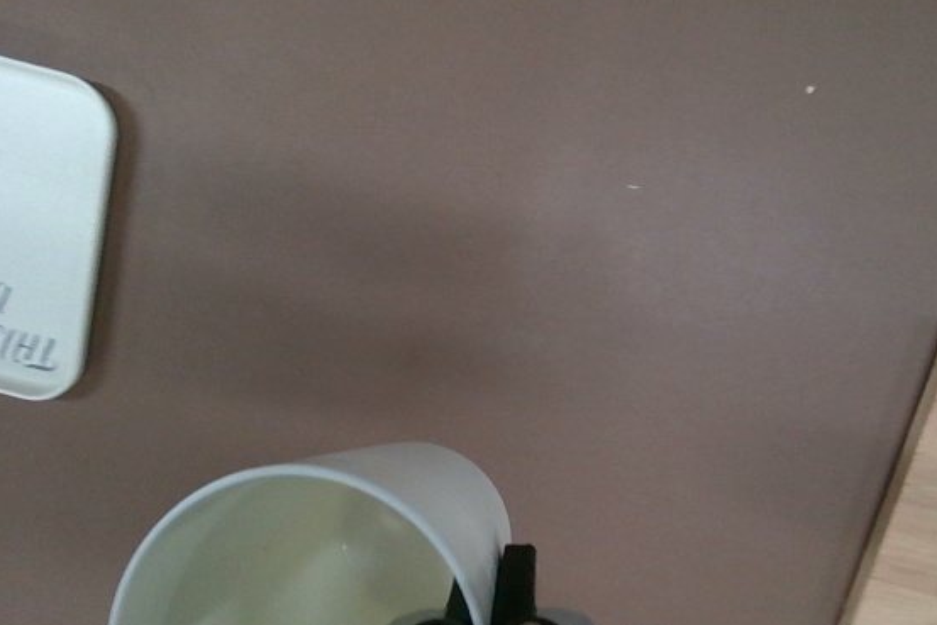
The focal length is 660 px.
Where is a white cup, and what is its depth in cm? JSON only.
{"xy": [343, 542], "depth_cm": 19.7}
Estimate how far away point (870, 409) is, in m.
0.446
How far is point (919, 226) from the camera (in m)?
0.426
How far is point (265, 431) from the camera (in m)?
0.460
